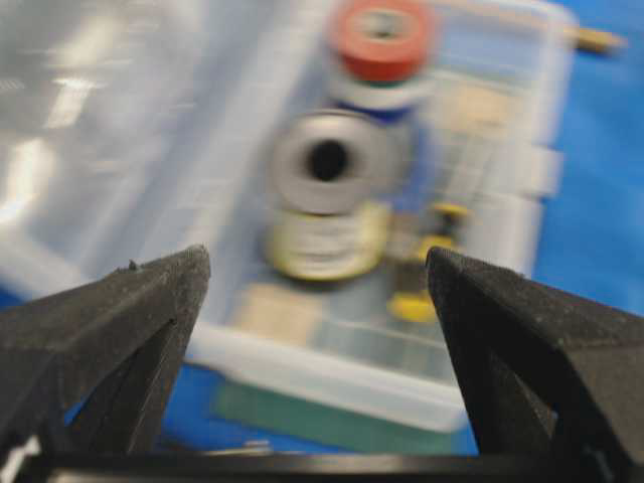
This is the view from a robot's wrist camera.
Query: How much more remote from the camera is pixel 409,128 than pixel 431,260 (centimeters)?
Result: 33.7
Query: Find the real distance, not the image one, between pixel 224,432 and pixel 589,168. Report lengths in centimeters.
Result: 32.9
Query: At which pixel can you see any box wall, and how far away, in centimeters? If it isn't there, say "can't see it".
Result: 333,378, 34.3 cm
